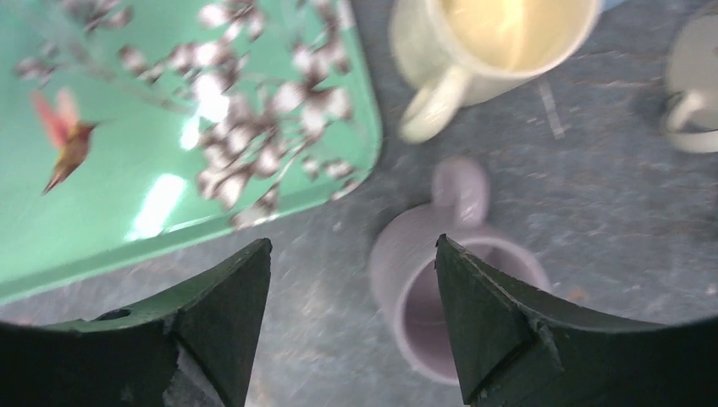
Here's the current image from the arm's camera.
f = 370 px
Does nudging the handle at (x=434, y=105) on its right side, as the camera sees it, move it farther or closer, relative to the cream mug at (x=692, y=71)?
farther
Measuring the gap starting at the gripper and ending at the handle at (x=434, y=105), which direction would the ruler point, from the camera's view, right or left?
right
